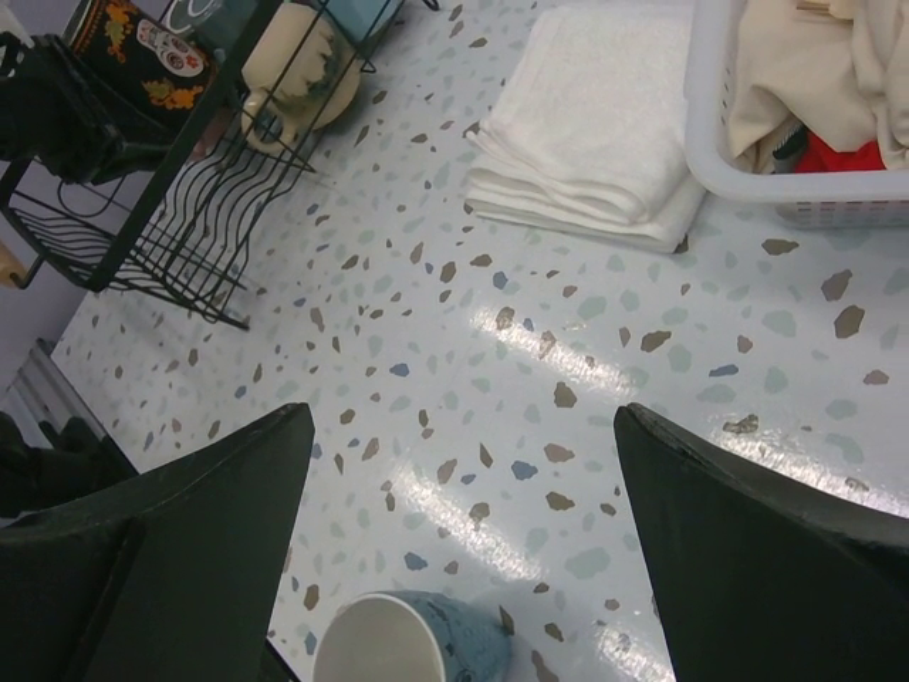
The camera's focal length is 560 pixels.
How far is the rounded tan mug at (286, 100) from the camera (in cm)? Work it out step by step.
Physical size ≈ 13.9 cm
Opposite edges: (256, 149), (332, 27)
Apparent size = √((332 - 256)² + (149 - 27)²) = 144 px
Distance = focal length · physical size / apparent size = 560 · 13.9 / 144 = 54.1 cm
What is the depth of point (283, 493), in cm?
12.8
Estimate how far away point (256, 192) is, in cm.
62.6
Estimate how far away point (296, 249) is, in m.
0.563
